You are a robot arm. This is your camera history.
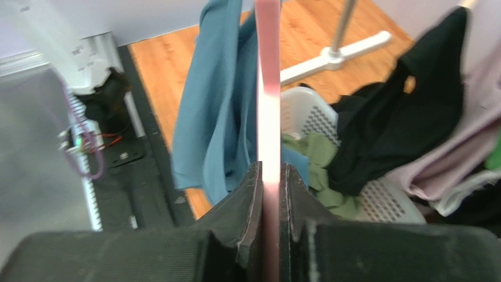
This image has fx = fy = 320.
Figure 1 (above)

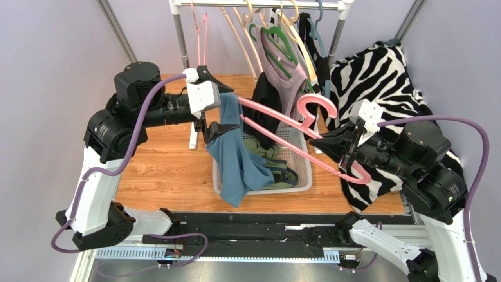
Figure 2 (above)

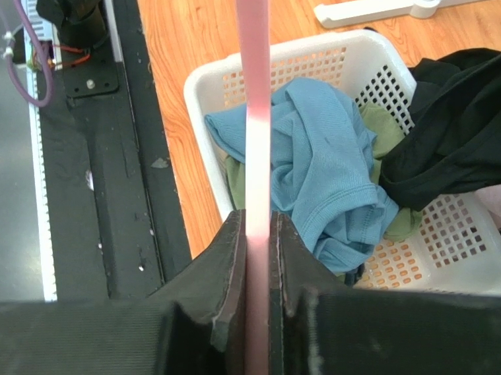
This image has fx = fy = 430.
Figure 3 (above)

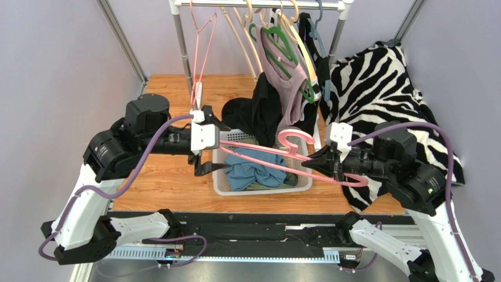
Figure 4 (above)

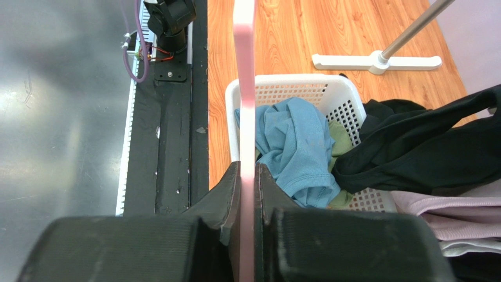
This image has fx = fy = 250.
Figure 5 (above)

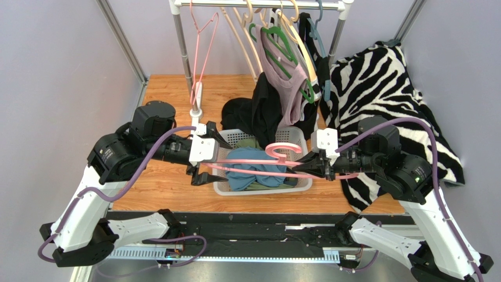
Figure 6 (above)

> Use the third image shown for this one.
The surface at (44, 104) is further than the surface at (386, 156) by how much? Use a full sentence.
Along the optical axis, the surface at (44, 104) is offset behind the surface at (386, 156) by 10.9 centimetres.
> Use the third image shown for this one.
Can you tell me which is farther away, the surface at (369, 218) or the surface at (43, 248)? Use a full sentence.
From the camera's viewpoint, the farther of the surface at (369, 218) and the surface at (43, 248) is the surface at (43, 248).
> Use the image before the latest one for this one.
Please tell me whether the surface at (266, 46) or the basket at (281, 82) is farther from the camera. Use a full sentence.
Looking at the surface at (266, 46) and the basket at (281, 82), the one further back is the surface at (266, 46).
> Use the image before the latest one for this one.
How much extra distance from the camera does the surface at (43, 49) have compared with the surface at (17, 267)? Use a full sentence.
The distance from the camera to the surface at (43, 49) exceeds that to the surface at (17, 267) by 14.5 centimetres.
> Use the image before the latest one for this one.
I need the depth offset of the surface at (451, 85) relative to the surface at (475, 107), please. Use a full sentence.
The extra depth of the surface at (451, 85) over the surface at (475, 107) is 42.0 centimetres.
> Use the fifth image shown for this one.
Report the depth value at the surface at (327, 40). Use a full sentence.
The distance from the camera to the surface at (327, 40) is 68.1 centimetres.
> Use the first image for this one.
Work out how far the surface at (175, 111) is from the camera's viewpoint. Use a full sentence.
The surface at (175, 111) has a depth from the camera of 72.0 centimetres.
